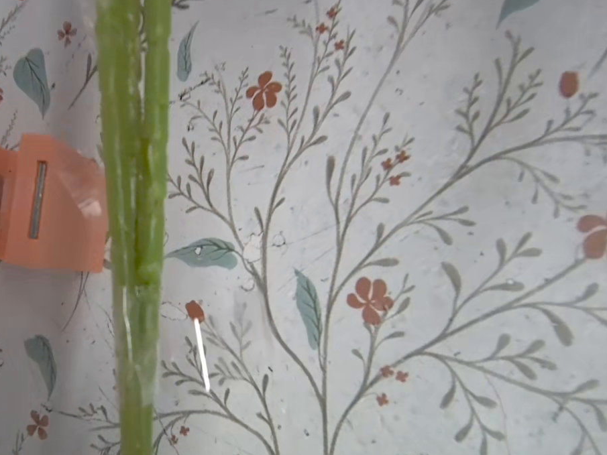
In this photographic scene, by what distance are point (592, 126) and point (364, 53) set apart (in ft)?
0.248

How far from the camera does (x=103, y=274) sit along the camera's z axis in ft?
0.619

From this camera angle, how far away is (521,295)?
0.184 m

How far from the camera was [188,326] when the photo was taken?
7.27 inches

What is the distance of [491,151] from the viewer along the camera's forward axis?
0.189 m

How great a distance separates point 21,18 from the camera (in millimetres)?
203

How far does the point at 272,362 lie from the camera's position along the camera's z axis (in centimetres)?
18.3

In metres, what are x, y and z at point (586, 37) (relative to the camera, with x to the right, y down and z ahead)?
(0.087, -0.058, 0.194)

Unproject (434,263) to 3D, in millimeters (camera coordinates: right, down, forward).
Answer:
(43, 13, 186)

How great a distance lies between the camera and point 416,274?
0.607 feet

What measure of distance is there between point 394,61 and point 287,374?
4.69 inches

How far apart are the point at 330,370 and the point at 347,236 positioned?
0.160 feet

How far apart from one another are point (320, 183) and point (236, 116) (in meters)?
0.044

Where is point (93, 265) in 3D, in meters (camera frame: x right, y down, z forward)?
(-0.090, 0.015, 0.180)

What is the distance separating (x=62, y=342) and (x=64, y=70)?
0.124 metres

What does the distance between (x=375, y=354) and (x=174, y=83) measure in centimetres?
13.3

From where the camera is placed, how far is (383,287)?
0.607 ft

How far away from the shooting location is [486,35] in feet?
0.637
